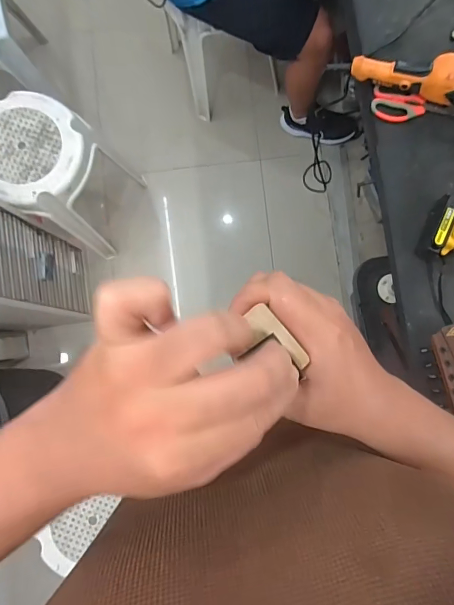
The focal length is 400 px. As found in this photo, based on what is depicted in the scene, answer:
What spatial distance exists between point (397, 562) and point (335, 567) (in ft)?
0.11

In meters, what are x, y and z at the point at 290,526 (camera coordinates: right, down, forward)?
(0.041, 0.140, 0.241)

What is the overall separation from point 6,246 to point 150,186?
0.65 meters

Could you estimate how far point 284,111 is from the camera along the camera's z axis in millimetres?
1541

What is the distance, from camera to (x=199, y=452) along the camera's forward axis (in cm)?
19.2

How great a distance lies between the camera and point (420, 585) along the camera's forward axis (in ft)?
0.61

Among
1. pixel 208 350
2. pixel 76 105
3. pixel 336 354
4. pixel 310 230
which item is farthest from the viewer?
pixel 76 105

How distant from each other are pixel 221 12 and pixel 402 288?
0.91 metres

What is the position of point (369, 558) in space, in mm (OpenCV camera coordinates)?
(79, 141, 206)

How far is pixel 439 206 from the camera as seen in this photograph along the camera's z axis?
0.69 meters

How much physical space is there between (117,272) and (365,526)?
5.034 feet

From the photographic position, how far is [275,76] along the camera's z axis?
1.52m

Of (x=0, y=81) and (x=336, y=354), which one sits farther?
(x=0, y=81)

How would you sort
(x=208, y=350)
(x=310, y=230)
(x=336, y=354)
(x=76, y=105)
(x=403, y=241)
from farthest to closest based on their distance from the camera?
(x=76, y=105) > (x=310, y=230) > (x=403, y=241) > (x=336, y=354) > (x=208, y=350)

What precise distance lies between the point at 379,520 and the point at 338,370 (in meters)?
0.09

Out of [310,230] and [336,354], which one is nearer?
[336,354]

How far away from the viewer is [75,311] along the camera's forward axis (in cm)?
149.9

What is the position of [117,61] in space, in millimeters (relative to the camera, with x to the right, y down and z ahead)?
(-411, -942, 1705)

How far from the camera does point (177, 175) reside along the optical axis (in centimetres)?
161.4

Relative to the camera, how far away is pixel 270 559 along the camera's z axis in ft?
0.73

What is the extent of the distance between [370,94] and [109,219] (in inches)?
43.49

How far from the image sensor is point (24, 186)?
1.19m

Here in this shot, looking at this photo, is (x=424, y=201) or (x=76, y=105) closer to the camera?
(x=424, y=201)
